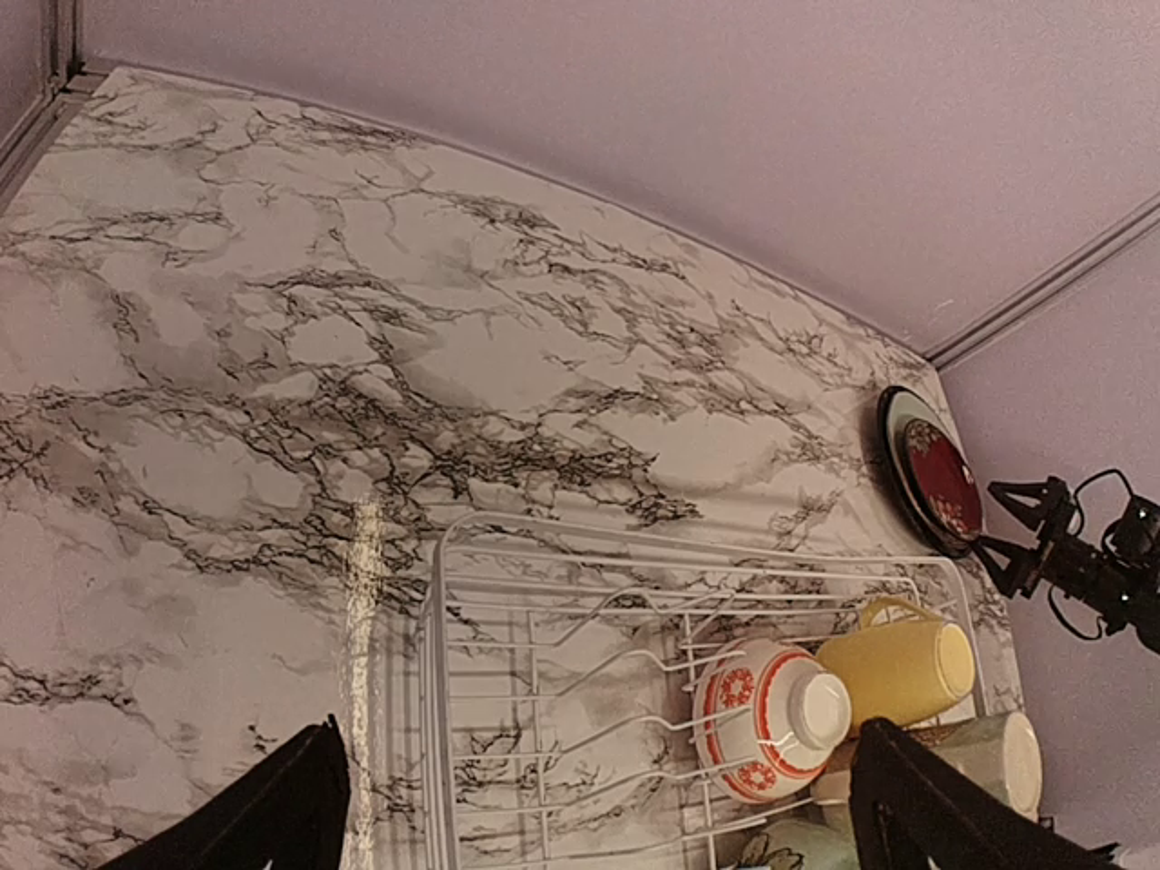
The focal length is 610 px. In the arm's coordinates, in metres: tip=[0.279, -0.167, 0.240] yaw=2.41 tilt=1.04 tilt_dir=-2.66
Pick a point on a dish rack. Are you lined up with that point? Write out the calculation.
Dish rack: pixel (570, 635)
Spot straight below the gripper: (359, 748)
Offset right in the image ~ 0.118 m
Offset up in the image ~ 0.076 m
Image right, in the arm's axes = (cos(yaw), sin(yaw)) = (cos(2.41), sin(2.41)) = (-0.744, 0.668)
Image up, in the arm's axes = (-sin(yaw), cos(yaw)) = (-0.668, -0.744)
Move = offset right * image right + offset up * image up = 0.118 * (-0.744, 0.668) + 0.076 * (-0.668, -0.744) = (-0.139, 0.022) m
Goal = tip + move = (0.279, -0.167) + (-0.139, 0.022) = (0.140, -0.145) m
Distance to move = sqrt((-0.139)**2 + 0.022**2) = 0.141 m
Lined up (within 0.02 m)? 0.141 >= 0.02, so no
